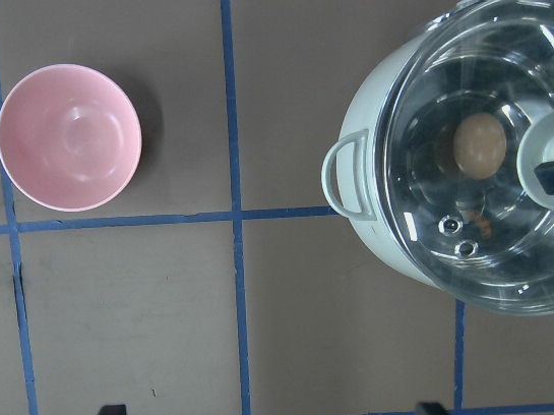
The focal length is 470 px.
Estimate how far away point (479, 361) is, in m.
0.520
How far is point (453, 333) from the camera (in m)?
0.516
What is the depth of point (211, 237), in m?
0.502
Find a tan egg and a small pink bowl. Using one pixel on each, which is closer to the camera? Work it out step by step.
Tan egg: at (480, 137), depth ~ 42.2 cm
Small pink bowl: at (69, 127), depth ~ 47.6 cm
Comparison: 42.2 < 47.6
Closer to the camera: tan egg
